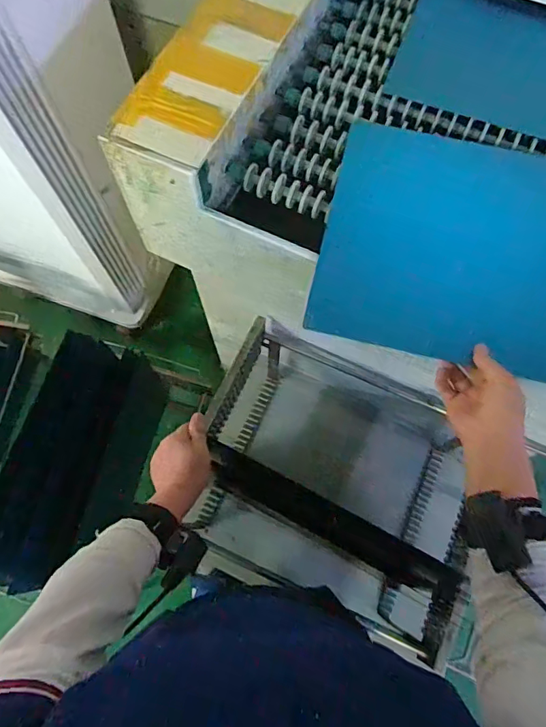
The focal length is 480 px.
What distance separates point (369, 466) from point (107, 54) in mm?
1052

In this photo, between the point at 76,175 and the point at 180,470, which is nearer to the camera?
the point at 180,470

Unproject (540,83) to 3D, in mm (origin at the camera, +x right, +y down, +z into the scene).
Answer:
(446, -467, 798)

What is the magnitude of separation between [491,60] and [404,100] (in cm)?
19.6

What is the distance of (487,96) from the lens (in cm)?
77.7

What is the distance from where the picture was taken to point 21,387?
1556 millimetres

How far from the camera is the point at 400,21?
813mm

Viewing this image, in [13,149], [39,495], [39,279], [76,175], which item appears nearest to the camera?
[13,149]

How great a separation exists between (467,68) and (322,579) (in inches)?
37.96

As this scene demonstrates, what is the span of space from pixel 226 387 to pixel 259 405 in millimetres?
256

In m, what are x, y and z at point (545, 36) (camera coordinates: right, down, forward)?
(0.471, -0.565, 0.826)

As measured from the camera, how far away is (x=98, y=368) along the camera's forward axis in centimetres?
123.4

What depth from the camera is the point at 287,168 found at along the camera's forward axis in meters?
0.706

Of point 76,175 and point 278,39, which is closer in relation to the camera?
point 278,39

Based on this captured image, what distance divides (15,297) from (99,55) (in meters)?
1.139

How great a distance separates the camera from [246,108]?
686 millimetres

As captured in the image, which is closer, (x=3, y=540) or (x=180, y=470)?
(x=180, y=470)

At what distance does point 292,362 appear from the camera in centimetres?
110.9

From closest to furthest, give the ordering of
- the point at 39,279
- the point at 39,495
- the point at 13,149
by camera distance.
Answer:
the point at 13,149 < the point at 39,495 < the point at 39,279

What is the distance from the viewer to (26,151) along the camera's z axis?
2.954 feet

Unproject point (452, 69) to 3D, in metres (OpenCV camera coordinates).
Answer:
(0.295, -0.484, 0.786)

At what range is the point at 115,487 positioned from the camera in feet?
3.891

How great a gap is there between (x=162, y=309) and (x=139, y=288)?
1.196ft
